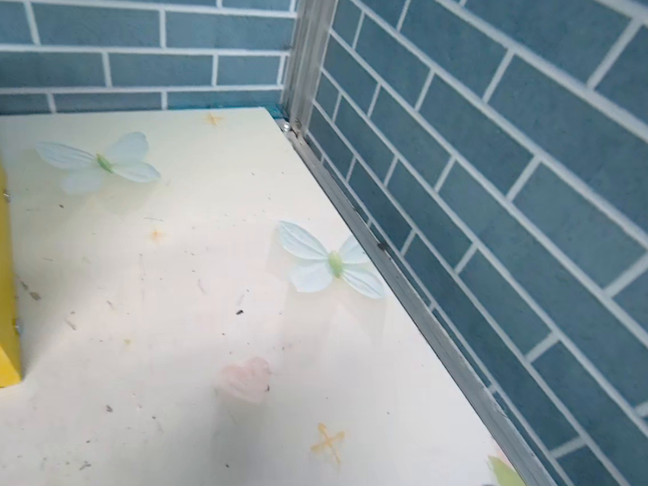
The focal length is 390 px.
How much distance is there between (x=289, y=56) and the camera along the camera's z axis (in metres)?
0.542

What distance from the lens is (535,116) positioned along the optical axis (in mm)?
320

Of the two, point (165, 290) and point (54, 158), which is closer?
point (165, 290)

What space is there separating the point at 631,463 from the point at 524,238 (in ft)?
0.539

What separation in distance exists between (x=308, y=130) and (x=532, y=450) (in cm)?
44.9

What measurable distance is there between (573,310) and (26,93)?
55.0 centimetres

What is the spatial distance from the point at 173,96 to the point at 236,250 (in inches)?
10.18

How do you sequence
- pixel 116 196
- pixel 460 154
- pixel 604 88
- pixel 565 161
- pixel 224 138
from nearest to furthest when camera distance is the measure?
pixel 604 88, pixel 565 161, pixel 116 196, pixel 460 154, pixel 224 138

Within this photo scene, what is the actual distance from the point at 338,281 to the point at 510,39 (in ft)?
0.707

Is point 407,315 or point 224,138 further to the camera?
point 224,138

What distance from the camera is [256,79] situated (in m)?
0.538

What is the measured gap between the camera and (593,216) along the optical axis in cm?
29.2

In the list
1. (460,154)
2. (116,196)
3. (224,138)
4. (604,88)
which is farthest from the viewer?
(224,138)

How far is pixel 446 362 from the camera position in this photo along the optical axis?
0.328 meters

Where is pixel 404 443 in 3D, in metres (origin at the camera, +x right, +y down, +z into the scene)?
(0.055, 0.130, 0.265)

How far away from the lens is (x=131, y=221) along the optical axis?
0.328 meters

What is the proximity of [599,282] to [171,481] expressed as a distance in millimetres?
307

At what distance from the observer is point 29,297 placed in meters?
0.249

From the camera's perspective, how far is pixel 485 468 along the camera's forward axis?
0.270 metres

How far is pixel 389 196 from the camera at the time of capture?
46.2cm

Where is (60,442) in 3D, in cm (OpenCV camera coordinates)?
(-15.3, 10.8, 19.7)

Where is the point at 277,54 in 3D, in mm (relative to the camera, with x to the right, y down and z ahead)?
(-64, -227, 532)

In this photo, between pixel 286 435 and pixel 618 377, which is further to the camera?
pixel 618 377
